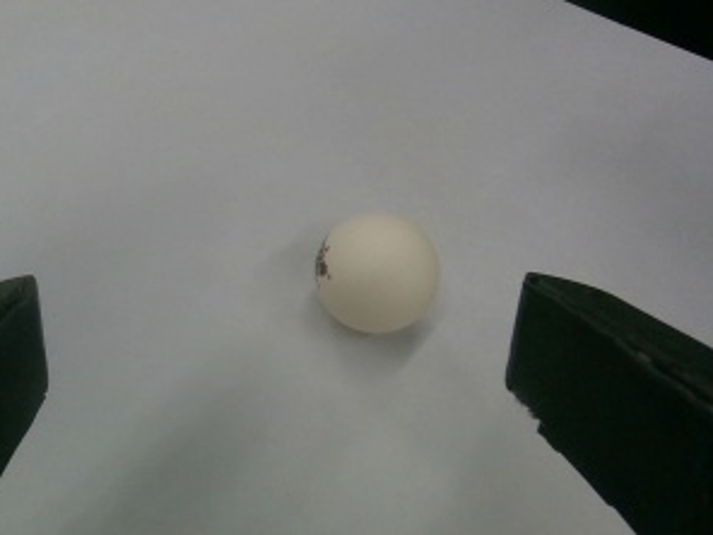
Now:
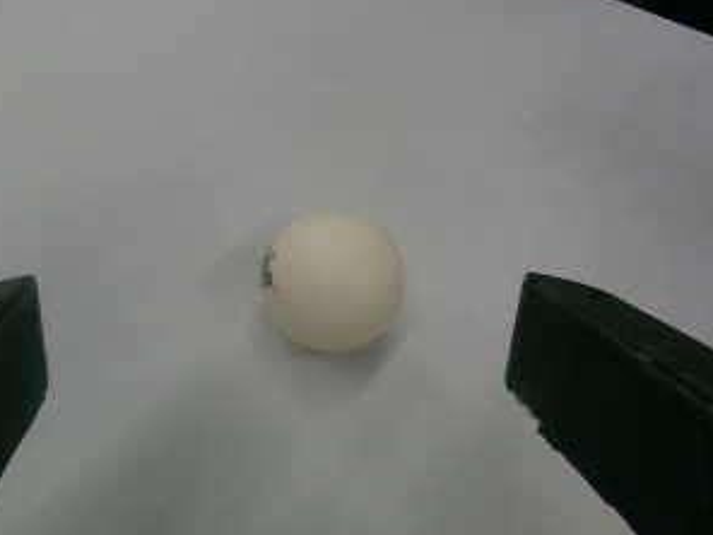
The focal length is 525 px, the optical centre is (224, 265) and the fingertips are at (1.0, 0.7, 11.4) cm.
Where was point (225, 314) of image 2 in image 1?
[280, 300]
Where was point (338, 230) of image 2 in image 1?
[384, 228]
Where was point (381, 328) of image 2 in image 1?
[418, 315]
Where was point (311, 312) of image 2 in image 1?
[360, 297]
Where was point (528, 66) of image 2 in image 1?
[550, 91]
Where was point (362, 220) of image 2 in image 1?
[404, 222]
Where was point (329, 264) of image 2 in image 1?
[377, 257]
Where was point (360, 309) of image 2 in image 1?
[402, 296]
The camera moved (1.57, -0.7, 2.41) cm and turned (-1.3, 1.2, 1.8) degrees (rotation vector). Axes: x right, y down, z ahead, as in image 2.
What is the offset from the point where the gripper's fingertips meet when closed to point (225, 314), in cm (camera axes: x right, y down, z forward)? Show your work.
Match in image 1: (280, 300)
Lens distortion: small
With the camera's turn undone = (280, 300) rotated by (1.3, -1.2, -1.8) degrees = (270, 286)
Parallax in x = 270 − 225 = 45 px
Pixels from centre = 270 − 224 = 46 px
Depth = (focal length × move right − pixels from centre × move ahead) ÷ parallax = (525 × 1.57 − 46 × 2.41) ÷ 45 = (824.25 − 110.86) ÷ 45 = 713.39 ÷ 45 = 15.9 cm
Right of the camera = (x − centre x) × depth ÷ focal length = (225 − 224) × 15.9 ÷ 525 = 0.0 cm
Down from the camera = (y − centre y) × depth ÷ focal length = (314 − 265) × 15.9 ÷ 525 = 1.5 cm
Offset = (right, down, depth) − fingertips = (0.0, 1.5, 15.9) − (1.0, 0.7, 11.4) = (-1.0, 0.8, 4.5) cm
Between the fingers? no
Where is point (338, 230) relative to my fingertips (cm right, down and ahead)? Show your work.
Match in image 1: (384, 228)
Lens distortion: small
With the camera's turn undone = (384, 228) rotated by (1.3, -1.2, -1.8) degrees = (371, 211)
Parallax in x = 371 − 338 = 33 px
Pixels from centre = 371 − 224 = 147 px
Depth = (focal length × move right − pixels from centre × move ahead) ÷ parallax = (525 × 1.57 − 147 × 2.41) ÷ 33 = (824.25 − 354.27) ÷ 33 = 469.98 ÷ 33 = 14.2 cm
Right of the camera = (x − centre x) × depth ÷ focal length = (338 − 224) × 14.2 ÷ 525 = 3.1 cm
Down from the camera = (y − centre y) × depth ÷ focal length = (230 − 265) × 14.2 ÷ 525 = -0.9 cm
Offset = (right, down, depth) − fingertips = (3.1, -0.9, 14.2) − (1.0, 0.7, 11.4) = (2.1, -1.6, 2.8) cm
Between the fingers? no
